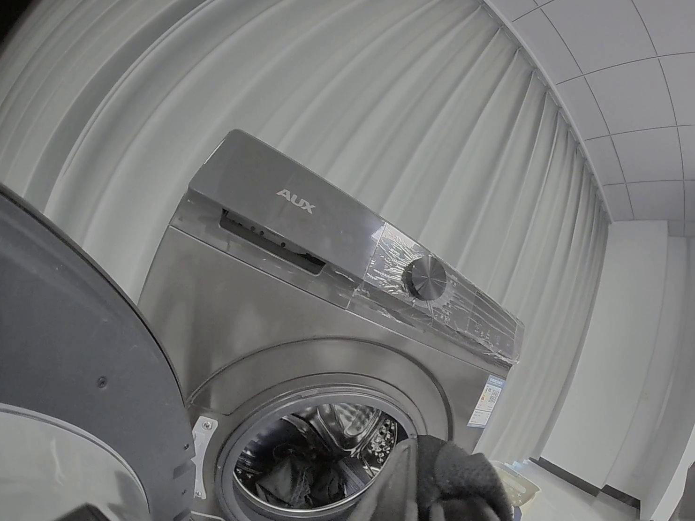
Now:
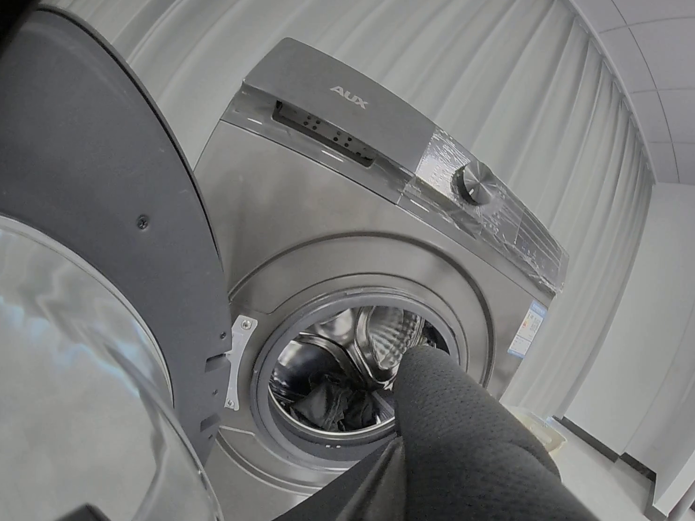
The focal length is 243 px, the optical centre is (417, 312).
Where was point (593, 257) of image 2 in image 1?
[554, 302]
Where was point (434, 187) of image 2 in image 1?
[383, 289]
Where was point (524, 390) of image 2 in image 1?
[493, 443]
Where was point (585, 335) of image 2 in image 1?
[553, 376]
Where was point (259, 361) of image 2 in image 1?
[221, 458]
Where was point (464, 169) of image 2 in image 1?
[413, 265]
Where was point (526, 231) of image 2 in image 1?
[478, 313]
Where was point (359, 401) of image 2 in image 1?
[325, 473]
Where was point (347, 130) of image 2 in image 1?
[294, 239]
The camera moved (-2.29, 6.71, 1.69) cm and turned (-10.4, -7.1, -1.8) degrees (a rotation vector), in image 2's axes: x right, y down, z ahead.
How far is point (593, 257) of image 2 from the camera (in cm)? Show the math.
Same point in image 1: (554, 302)
Lens distortion: too large to triangulate
Depth by eye ~ 149.7 cm
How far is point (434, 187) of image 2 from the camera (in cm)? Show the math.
Same point in image 1: (383, 289)
Lens distortion: too large to triangulate
Depth by eye ~ 26.9 cm
